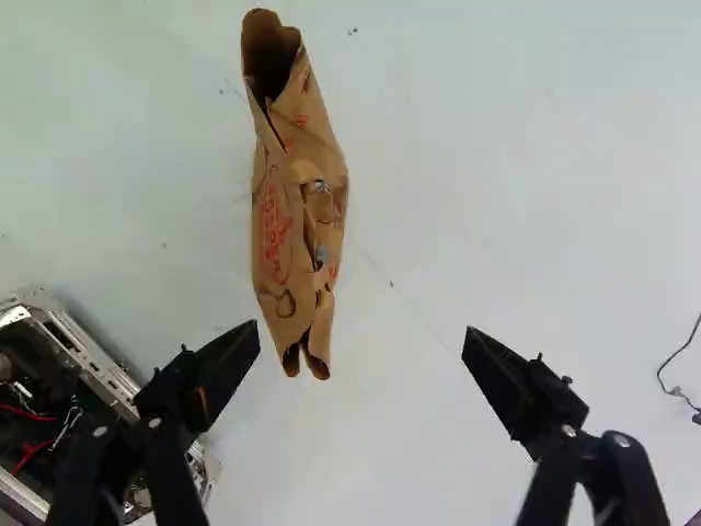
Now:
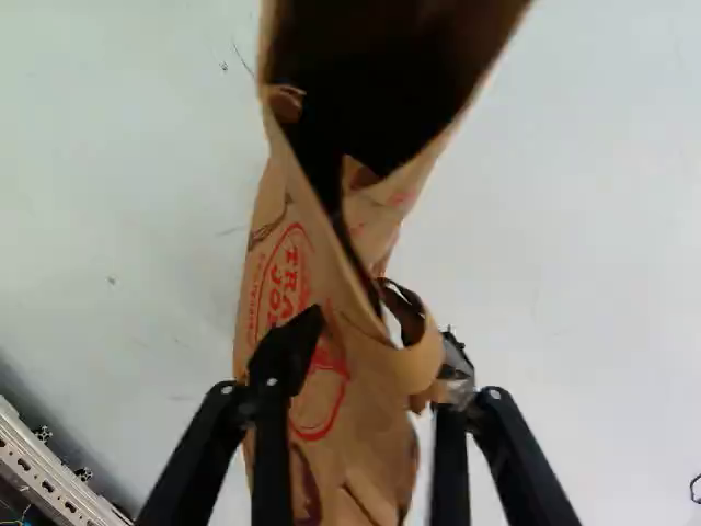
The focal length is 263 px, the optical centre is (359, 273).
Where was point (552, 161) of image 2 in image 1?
[448, 120]
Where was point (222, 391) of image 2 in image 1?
on the gripper
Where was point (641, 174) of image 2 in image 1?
[518, 118]
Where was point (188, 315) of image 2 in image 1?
[218, 263]
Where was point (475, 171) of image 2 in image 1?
[396, 134]
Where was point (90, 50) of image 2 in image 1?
[136, 94]
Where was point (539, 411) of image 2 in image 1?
[490, 312]
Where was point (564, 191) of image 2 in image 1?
[463, 139]
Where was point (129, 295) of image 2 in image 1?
[177, 253]
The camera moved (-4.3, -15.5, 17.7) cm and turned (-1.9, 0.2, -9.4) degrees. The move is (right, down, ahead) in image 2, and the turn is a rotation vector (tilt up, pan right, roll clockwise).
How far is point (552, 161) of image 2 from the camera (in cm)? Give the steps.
Same point in image 1: (448, 120)
Lens distortion: small
Corrected for the turn = (448, 120) rotated by (1.9, -0.2, 9.4) degrees = (474, 125)
Parallax in x = 474 - 552 = -78 px
Pixels from centre = 474 - 359 = 115 px
Depth = (focal length * move right - pixels from centre * move ahead) / parallax = (263 * (-4.3) - 115 * 17.7) / (-78) = (-1130.9 - 2035.5) / (-78) = -3166.4 / (-78) = 40.6 cm
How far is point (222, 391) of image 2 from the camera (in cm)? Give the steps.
Same point in image 1: it moves with the camera, so can't triangulate
Estimated depth: about 11.6 cm
